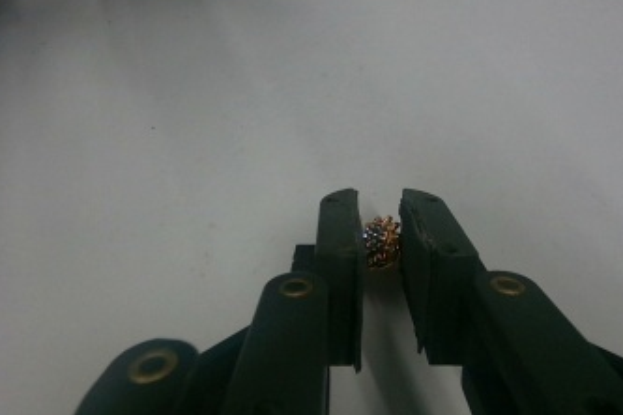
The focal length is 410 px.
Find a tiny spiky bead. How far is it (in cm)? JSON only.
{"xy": [382, 242], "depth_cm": 9.4}
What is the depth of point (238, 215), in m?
0.126
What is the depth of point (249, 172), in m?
0.133
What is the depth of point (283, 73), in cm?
15.4
